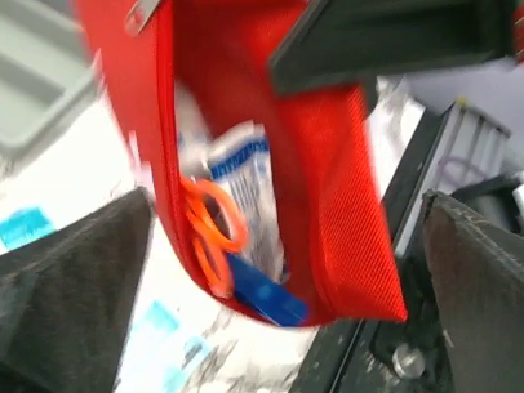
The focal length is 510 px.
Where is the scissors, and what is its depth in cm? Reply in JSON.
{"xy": [213, 245], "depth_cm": 17.1}
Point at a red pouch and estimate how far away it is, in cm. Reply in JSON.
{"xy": [227, 12], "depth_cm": 17.5}
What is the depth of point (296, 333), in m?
0.42
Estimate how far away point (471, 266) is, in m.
0.10
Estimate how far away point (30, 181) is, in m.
0.41
